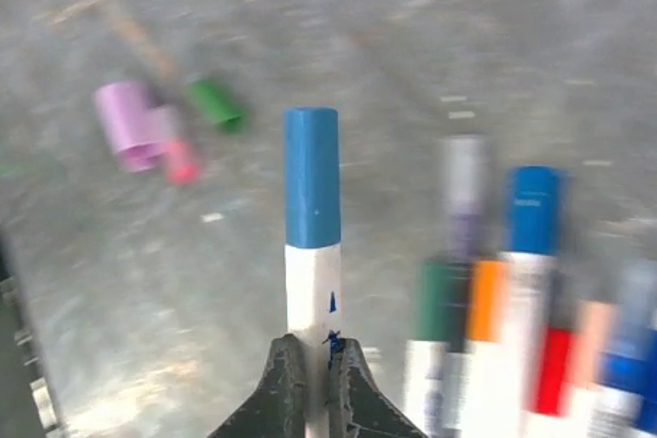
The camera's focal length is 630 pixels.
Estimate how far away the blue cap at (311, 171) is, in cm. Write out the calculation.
Real size ~ 3.0 cm
Opposite edges: (311, 107), (313, 247)
Size in the image = sqrt((313 - 311)**2 + (247 - 107)**2) = 140 px
Depth = focal length * real size / size in the image = 630 * 3.0 / 140 = 13.5 cm
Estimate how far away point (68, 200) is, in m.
0.37
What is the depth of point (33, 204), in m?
0.38
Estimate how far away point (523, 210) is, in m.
0.22
